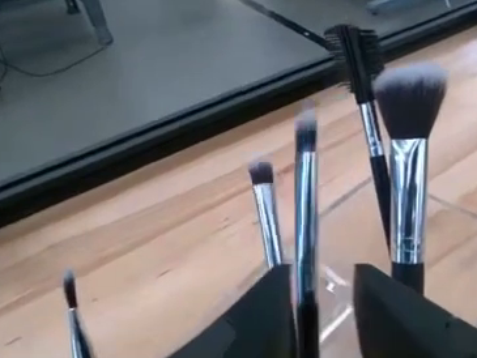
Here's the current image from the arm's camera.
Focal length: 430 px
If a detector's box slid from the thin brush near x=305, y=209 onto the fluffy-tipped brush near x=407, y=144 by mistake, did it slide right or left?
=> right
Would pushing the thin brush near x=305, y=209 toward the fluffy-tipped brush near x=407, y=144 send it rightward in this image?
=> yes
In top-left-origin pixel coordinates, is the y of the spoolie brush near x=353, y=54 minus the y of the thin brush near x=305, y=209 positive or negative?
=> negative
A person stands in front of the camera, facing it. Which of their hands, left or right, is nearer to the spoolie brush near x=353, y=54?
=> left
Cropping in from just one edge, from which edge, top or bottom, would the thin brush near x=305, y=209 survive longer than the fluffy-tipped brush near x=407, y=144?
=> top
